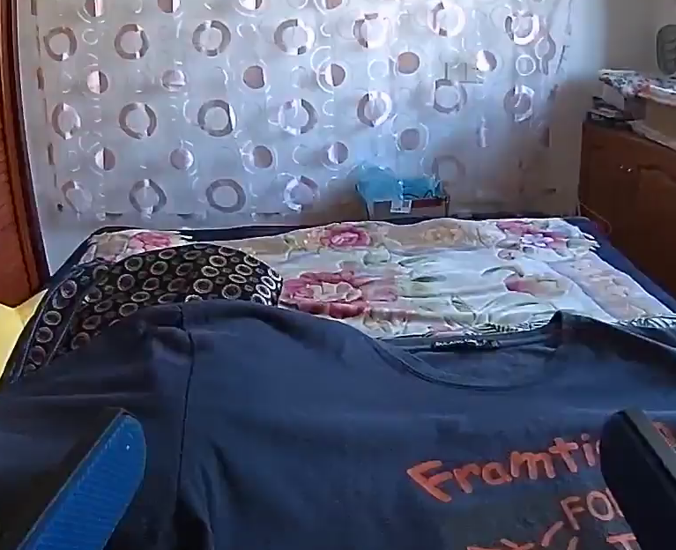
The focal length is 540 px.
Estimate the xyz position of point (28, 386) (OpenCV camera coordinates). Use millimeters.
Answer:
(-198, 71, 301)

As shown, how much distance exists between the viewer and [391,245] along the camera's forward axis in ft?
4.547

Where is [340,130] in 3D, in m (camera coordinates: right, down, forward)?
(0.007, -0.538, 1.988)

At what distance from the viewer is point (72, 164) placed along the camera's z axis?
74.59 inches

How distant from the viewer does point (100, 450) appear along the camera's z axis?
92 mm

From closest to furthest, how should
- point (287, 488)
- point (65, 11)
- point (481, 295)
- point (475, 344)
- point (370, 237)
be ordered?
point (287, 488), point (475, 344), point (481, 295), point (370, 237), point (65, 11)

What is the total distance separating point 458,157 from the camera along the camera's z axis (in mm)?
2042

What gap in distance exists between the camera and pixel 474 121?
6.543 ft

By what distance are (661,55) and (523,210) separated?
939mm

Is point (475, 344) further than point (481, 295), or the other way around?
point (481, 295)

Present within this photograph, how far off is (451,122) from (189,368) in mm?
1888

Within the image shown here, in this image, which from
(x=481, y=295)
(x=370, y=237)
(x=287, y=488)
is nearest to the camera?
(x=287, y=488)

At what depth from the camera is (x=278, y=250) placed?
4.473 ft

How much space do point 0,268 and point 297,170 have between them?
1233 mm

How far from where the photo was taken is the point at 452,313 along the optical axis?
1.031m

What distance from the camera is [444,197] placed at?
6.411ft

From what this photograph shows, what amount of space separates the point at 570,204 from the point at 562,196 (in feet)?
0.187

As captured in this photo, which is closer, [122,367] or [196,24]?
[122,367]

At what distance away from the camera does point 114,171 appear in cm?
193.0

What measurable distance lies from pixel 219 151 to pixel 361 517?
1841 mm

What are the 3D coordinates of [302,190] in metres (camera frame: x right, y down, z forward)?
(-0.135, -0.319, 2.052)

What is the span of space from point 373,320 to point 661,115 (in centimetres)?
134.5
